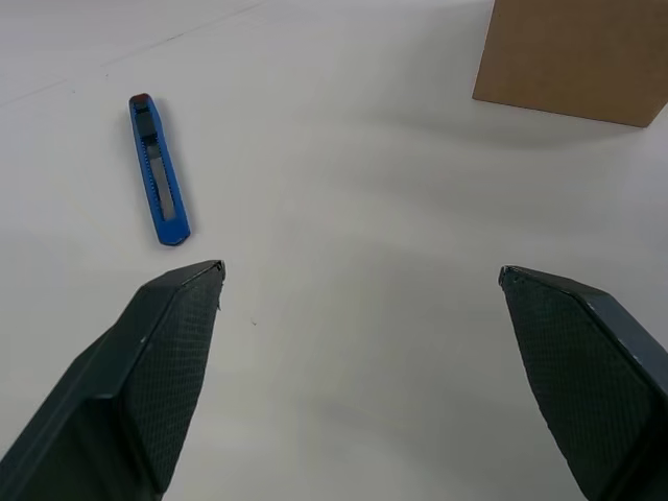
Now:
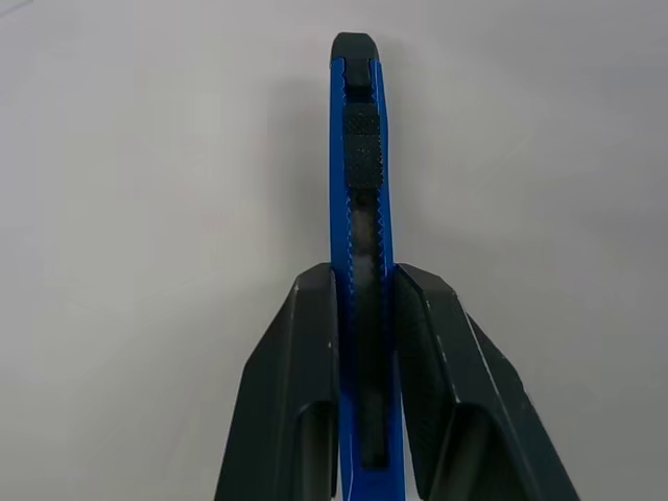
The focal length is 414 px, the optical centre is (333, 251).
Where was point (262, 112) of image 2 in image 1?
[210, 128]
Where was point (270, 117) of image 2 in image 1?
[214, 129]
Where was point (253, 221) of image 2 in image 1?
[206, 166]
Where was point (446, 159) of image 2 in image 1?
[305, 129]
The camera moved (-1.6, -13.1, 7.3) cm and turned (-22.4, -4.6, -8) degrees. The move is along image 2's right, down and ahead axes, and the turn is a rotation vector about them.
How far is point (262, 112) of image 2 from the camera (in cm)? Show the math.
In image 1: (210, 128)
Lens distortion: small
Corrected for the turn = (210, 128) rotated by (22.4, 4.6, 8) degrees = (256, -97)
Shift in y = -97 - 112 = -209 px
Pixels from centre = -97 - 251 = -348 px
Depth = (focal length * move down - pixels from centre * move ahead) / shift = (414 * (-13.1) - (-348) * 7.3) / (-209) = (-5423.4 - (-2540.4)) / (-209) = -2883 / (-209) = 13.8 cm
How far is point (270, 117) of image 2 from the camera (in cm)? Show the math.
In image 1: (214, 129)
Lens distortion: small
Corrected for the turn = (214, 129) rotated by (22.4, 4.6, 8) degrees = (261, -95)
Shift in y = -95 - 117 = -212 px
Pixels from centre = -95 - 251 = -346 px
Depth = (focal length * move down - pixels from centre * move ahead) / shift = (414 * (-13.1) - (-346) * 7.3) / (-212) = (-5423.4 - (-2525.8)) / (-212) = -2897.6 / (-212) = 13.7 cm
